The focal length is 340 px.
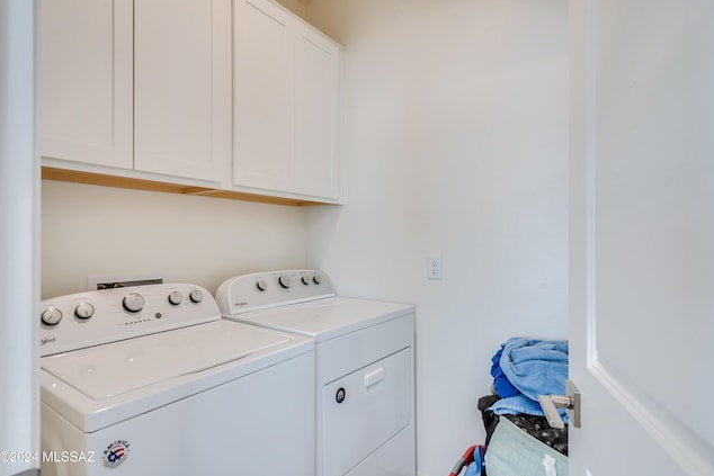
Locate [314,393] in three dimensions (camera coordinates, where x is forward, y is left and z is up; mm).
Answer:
(1170, 144, -534)

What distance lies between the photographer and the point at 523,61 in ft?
4.91

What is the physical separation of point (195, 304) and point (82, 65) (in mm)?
904

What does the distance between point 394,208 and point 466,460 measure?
121 centimetres

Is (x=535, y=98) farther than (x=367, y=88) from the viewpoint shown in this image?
No

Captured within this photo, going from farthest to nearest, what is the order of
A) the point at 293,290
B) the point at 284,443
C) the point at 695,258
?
1. the point at 293,290
2. the point at 284,443
3. the point at 695,258

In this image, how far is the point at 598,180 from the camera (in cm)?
58

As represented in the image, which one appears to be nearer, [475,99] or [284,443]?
[284,443]

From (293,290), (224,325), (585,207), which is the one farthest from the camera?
(293,290)

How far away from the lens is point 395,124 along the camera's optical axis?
186cm

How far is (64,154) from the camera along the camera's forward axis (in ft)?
3.37

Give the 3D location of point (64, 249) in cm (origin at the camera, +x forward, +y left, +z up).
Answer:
(126, 108, -4)

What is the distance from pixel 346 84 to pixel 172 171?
1193mm

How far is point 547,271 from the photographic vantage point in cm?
144

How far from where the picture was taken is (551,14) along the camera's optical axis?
55.9 inches

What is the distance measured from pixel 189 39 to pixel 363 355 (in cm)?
142

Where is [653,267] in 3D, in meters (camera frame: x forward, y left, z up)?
(0.41, -0.36, -0.04)

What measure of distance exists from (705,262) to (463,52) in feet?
5.37

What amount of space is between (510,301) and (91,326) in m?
1.61

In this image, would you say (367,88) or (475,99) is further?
(367,88)

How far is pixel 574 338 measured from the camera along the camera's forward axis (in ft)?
2.27

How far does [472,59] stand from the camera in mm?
1634

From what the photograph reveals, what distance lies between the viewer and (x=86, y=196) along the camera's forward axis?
51.7 inches
